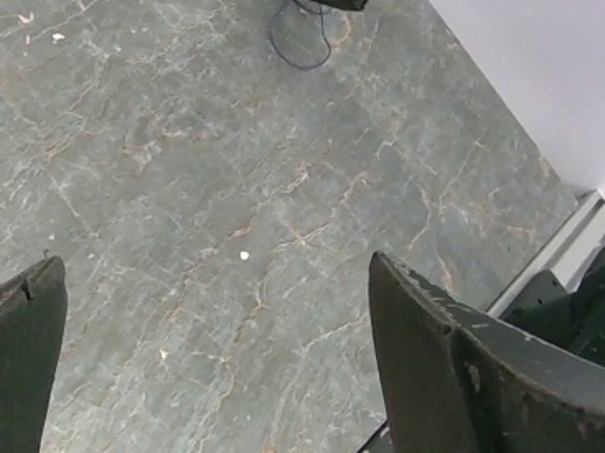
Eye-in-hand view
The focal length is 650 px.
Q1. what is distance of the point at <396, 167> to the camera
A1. 602mm

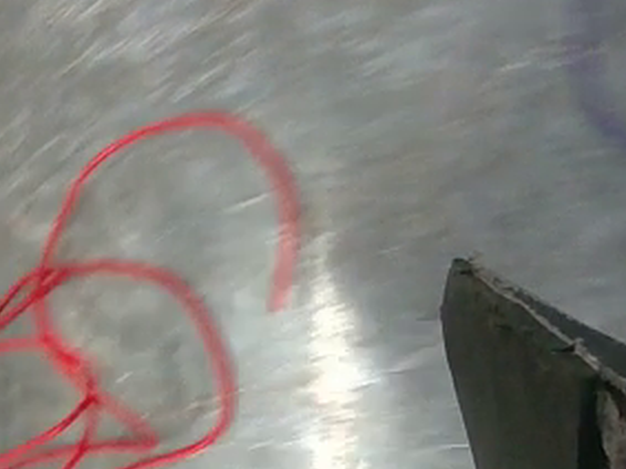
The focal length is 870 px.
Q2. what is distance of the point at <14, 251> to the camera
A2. 254mm

